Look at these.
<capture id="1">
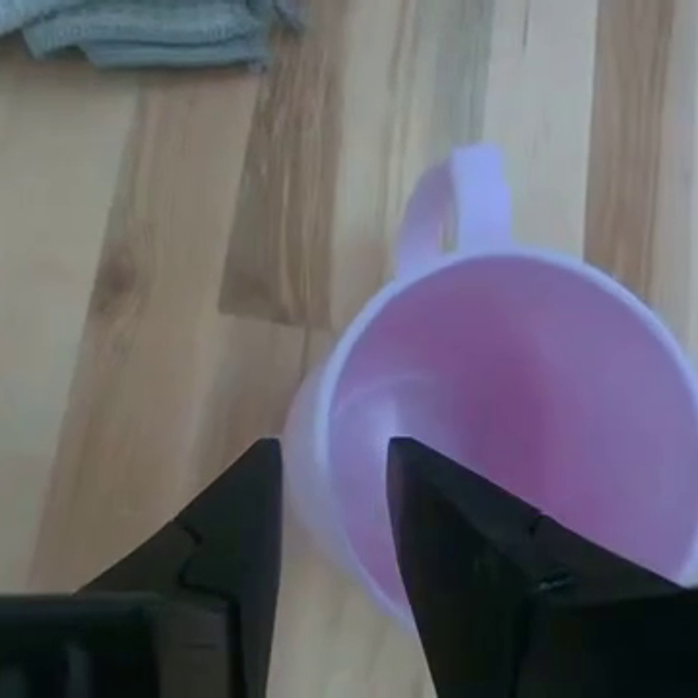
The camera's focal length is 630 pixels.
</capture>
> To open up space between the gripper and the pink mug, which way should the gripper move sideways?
Left
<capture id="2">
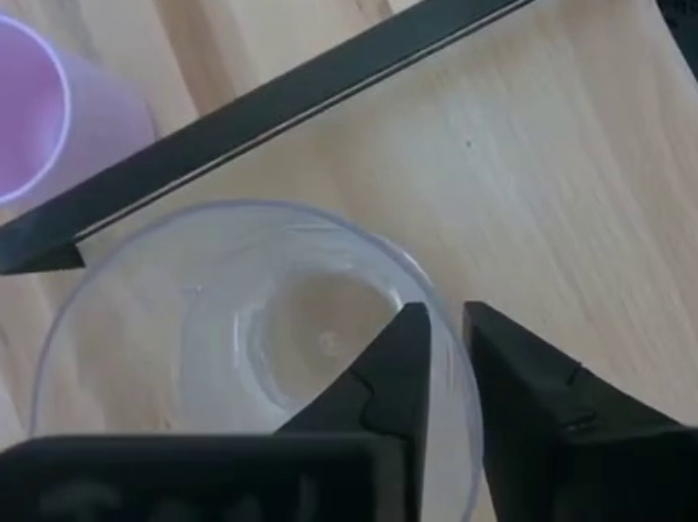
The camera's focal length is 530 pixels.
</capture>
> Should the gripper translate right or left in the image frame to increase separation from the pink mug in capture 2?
Right
